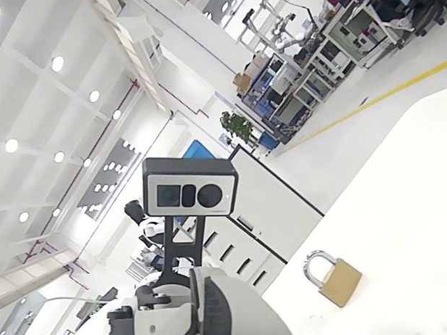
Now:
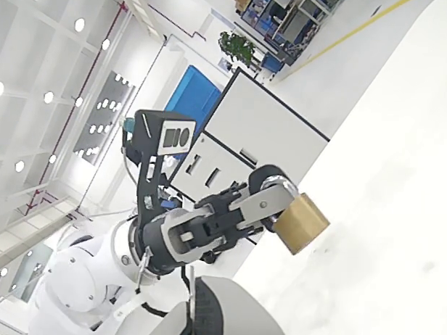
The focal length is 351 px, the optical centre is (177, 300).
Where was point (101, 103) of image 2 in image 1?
[107, 165]
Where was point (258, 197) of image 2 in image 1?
moved
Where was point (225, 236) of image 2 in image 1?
moved
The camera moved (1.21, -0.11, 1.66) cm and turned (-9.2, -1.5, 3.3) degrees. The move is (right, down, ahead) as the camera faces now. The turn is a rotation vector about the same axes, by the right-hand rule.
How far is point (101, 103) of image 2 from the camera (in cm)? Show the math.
In image 1: (107, 165)
Lens distortion: small
Without the rotation = (107, 165) rotated by (9.2, 1.5, -3.3) degrees = (101, 101)
Disparity in y = 101 - 103 = -2 px, too small to triangulate
Depth by eye ≈ 519.3 cm
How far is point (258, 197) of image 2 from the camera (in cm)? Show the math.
In image 1: it moved, so can't triangulate
Depth by eye ≈ 28.9 cm
